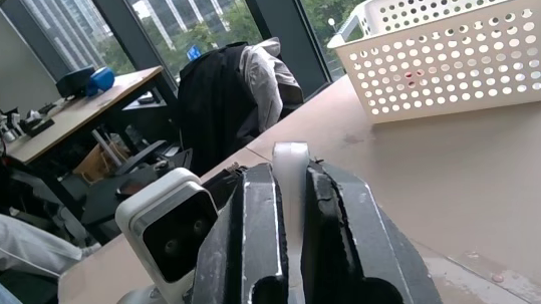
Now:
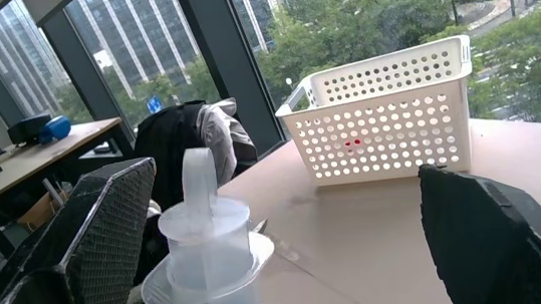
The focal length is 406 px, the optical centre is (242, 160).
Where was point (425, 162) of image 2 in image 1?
[499, 91]
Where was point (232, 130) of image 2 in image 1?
[277, 72]
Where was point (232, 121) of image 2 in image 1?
[276, 62]
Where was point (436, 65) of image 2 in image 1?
out of view
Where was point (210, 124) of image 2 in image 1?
[254, 66]
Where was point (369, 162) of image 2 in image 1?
[433, 94]
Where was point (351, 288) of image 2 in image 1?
[415, 228]
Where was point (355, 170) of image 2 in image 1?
[417, 104]
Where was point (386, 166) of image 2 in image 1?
[453, 98]
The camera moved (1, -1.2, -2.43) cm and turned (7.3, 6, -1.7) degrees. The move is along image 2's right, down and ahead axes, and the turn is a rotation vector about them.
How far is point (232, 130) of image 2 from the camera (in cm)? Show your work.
Same point in image 1: (277, 72)
Lens distortion: small
With the camera's turn undone = (277, 72) rotated by (-7.3, -6, 1.7) degrees = (236, 126)
Parallax in x = 236 − 232 = 4 px, too small to triangulate
Depth ≈ 114.2 cm
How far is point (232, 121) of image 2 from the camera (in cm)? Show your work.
Same point in image 1: (276, 62)
Lens distortion: small
With the camera's turn undone = (276, 62) rotated by (-7.3, -6, 1.7) degrees = (235, 116)
Parallax in y = 116 − 121 = -5 px, too small to triangulate
Depth ≈ 115.8 cm
